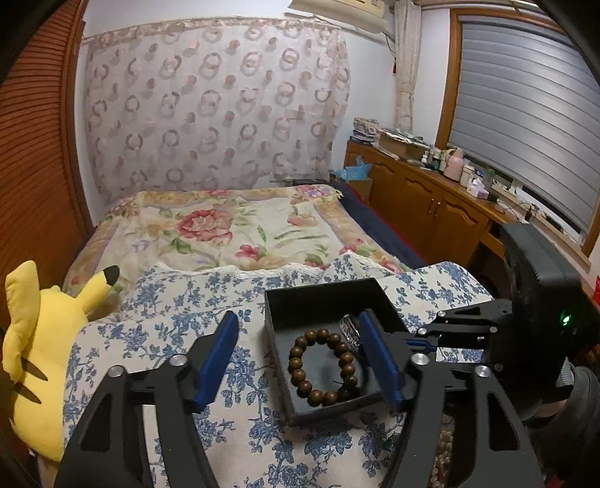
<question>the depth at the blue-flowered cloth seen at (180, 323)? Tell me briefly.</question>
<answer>The blue-flowered cloth seen at (180, 323) is at a depth of 241 millimeters.</answer>
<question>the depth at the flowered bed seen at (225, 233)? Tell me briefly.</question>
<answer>The flowered bed seen at (225, 233) is at a depth of 913 millimeters.</answer>
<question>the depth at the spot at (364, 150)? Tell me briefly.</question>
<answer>The spot at (364, 150) is at a depth of 1854 millimeters.</answer>
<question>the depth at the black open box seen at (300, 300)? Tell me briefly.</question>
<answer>The black open box seen at (300, 300) is at a depth of 242 millimeters.</answer>
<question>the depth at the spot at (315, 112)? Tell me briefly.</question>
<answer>The spot at (315, 112) is at a depth of 1733 millimeters.</answer>
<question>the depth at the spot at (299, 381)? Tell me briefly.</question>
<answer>The spot at (299, 381) is at a depth of 200 millimeters.</answer>
